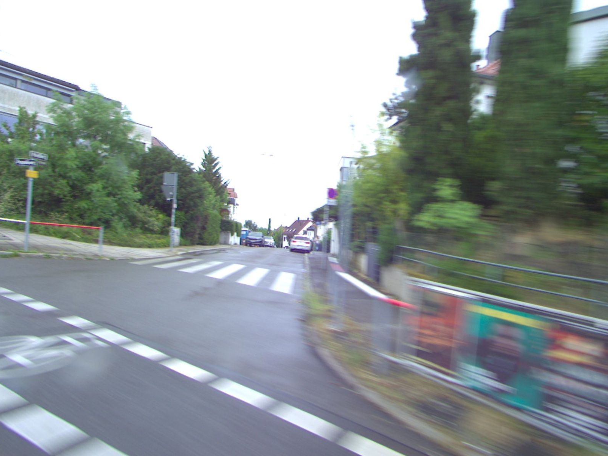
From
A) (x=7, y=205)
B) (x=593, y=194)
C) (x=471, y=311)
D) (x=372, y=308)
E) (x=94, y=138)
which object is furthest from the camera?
(x=94, y=138)

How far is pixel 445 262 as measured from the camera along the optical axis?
6.37 meters

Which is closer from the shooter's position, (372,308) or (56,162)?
(372,308)

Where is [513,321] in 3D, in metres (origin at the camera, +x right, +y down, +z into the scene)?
(1.78, 0.77, 3.16)

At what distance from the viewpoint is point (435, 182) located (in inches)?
291

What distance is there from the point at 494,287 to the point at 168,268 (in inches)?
386

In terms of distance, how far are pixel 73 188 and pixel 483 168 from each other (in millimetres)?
17399

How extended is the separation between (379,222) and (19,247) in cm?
1160

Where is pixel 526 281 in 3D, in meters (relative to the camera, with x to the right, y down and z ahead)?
(3.04, 0.71, 5.12)

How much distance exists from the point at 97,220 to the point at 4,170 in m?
4.18

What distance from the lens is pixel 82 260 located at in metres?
12.1

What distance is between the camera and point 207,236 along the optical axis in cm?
2746

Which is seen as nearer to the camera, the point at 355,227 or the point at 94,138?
the point at 355,227

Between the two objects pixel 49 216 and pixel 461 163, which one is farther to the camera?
pixel 49 216

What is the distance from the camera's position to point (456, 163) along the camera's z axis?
23.8ft

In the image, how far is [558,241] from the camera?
18.5ft

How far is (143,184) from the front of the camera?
2381cm

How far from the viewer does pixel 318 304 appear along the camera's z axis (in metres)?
7.19

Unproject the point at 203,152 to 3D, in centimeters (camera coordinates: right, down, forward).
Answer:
(-1215, -876, 4542)

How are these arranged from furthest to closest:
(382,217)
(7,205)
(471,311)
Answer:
(7,205) > (382,217) > (471,311)

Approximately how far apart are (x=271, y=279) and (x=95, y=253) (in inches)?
262

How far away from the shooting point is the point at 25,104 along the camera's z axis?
81.4ft

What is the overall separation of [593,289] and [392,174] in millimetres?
7361
